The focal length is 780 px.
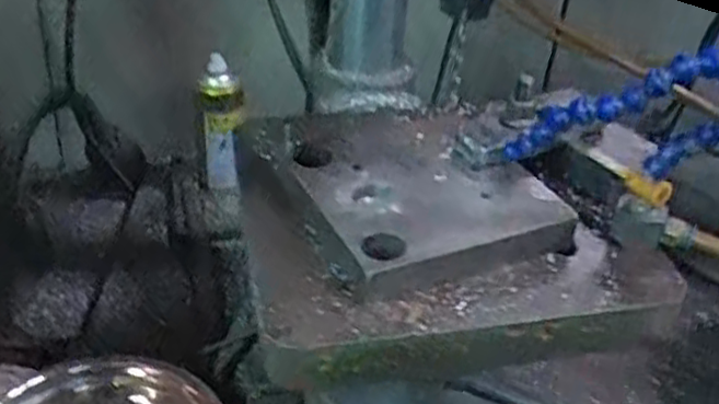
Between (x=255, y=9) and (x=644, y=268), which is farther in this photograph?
(x=255, y=9)

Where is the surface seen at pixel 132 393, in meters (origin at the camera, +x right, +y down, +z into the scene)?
(-0.204, 0.173, 0.698)

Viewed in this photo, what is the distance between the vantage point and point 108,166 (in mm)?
1074

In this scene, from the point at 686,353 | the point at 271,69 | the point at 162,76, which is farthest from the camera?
the point at 162,76

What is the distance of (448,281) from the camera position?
18.22 inches

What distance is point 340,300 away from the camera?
454 mm

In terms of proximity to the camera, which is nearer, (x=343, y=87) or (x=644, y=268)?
(x=644, y=268)

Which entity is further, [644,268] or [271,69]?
[271,69]

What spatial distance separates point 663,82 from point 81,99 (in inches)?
32.81

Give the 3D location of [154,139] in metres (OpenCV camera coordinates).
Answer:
(-0.346, -0.105, 1.313)

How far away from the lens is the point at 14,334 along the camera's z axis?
0.822 meters

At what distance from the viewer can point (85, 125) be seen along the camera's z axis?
1053 mm

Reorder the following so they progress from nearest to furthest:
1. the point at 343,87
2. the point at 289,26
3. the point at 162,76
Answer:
the point at 343,87 < the point at 289,26 < the point at 162,76

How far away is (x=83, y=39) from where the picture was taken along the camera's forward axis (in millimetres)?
1299

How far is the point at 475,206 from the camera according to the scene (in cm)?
49.5

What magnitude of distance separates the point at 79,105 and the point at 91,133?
4.0 cm

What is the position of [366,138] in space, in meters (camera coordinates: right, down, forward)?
(0.005, -0.046, 0.564)

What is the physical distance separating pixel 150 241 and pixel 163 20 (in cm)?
38.8

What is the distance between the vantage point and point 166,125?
129.5 centimetres

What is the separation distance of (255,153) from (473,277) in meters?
0.205

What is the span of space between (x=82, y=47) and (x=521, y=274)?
3.440 feet

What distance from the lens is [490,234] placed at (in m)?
0.475

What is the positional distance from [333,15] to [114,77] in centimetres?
71.1
